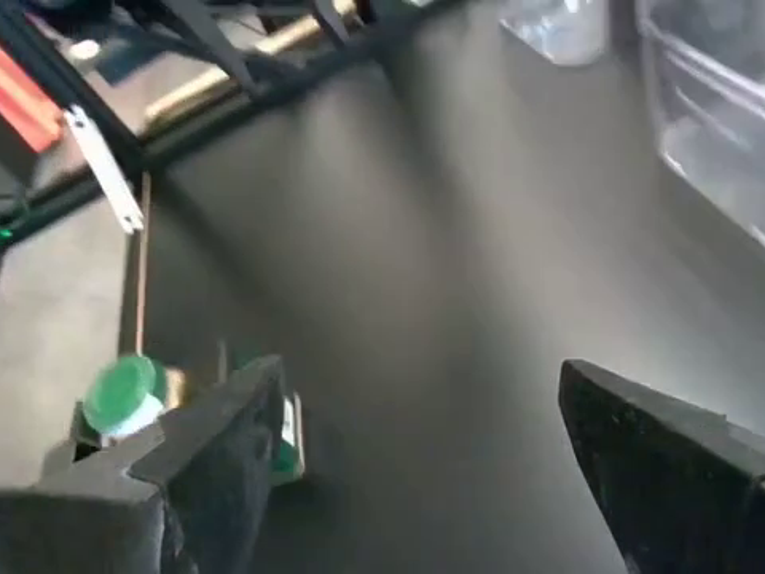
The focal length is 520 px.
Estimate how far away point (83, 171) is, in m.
0.73
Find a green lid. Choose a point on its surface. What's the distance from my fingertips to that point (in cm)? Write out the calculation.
Where the fingertips would meet: at (426, 378), depth ≈ 10.9 cm
Green lid: at (131, 380), depth ≈ 28.0 cm
Forward = object depth - fingertip depth = 28.0 - 10.9 = 17.1 cm
Right of the fingertips ≈ -14.4 cm
Down from the fingertips ≈ 3.1 cm
Total distance = √(forward² + right² + down²) = √(17.1² + (-14.4)² + 3.1²) = 22.6 cm
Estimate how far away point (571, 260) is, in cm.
35.0
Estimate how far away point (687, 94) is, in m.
0.29
